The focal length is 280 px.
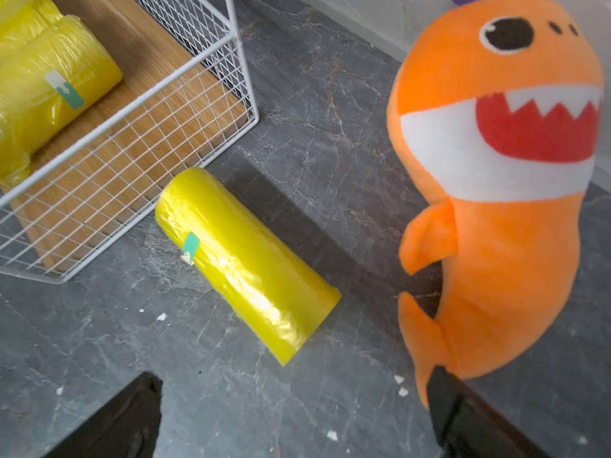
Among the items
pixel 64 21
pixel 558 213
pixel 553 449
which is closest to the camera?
pixel 558 213

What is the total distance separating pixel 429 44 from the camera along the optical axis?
0.517ft

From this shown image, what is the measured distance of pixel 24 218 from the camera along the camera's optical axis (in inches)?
8.60

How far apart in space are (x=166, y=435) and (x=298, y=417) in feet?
0.28

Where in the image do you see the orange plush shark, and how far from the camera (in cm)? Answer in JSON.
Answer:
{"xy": [498, 188], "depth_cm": 15.0}

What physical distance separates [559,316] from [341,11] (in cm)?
31.7

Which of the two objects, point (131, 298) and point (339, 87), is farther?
point (339, 87)

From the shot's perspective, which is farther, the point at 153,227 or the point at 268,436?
the point at 153,227

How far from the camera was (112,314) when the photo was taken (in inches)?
8.02

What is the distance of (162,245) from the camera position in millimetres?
218

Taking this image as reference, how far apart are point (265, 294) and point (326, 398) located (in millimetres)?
82

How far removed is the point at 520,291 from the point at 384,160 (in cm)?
12.8

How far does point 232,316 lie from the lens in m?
0.20

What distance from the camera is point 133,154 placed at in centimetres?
22.9

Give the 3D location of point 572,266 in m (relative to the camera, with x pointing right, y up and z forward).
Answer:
(0.141, -0.018, 0.152)

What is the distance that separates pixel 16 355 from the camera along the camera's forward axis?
0.20m

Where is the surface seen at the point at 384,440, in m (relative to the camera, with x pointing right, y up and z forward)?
(0.049, -0.122, 0.178)

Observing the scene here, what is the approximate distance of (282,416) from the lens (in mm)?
182
